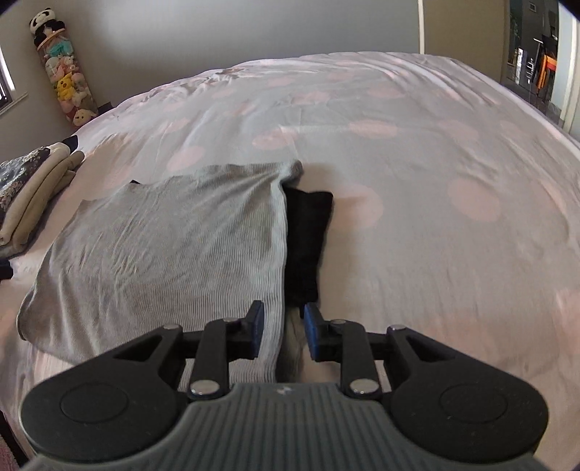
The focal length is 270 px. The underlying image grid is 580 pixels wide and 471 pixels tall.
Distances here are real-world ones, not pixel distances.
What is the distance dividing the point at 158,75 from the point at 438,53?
74.49 inches

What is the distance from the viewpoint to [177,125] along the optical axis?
0.536 m

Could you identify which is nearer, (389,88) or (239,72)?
(389,88)

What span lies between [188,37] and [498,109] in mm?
1789

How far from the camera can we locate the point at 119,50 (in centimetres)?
129.8

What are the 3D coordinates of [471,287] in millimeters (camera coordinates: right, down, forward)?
(163, 38, 195)

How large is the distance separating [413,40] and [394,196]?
1.701m

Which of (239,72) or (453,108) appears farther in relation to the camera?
(239,72)

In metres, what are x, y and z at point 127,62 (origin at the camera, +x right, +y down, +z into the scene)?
(-1.142, -1.317, 1.390)

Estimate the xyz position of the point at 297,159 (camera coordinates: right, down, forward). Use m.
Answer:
(0.017, -0.112, 0.350)

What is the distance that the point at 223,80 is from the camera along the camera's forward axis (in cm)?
74.0

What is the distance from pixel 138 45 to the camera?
130.5 centimetres

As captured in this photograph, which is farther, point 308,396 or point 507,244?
point 507,244

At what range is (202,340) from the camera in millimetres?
80

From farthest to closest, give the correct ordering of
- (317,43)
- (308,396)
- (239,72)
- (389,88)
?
(317,43), (239,72), (389,88), (308,396)

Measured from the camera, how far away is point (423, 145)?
1.089ft

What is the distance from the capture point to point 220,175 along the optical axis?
33.3 cm

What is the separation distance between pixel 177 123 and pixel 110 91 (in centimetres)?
175.7

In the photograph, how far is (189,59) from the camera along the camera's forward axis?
1442 millimetres

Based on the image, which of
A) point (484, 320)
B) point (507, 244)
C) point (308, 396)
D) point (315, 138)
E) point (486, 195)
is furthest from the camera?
point (315, 138)

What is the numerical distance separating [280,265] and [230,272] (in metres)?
0.050

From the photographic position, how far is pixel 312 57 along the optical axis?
2.579 feet

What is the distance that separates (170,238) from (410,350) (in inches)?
11.14
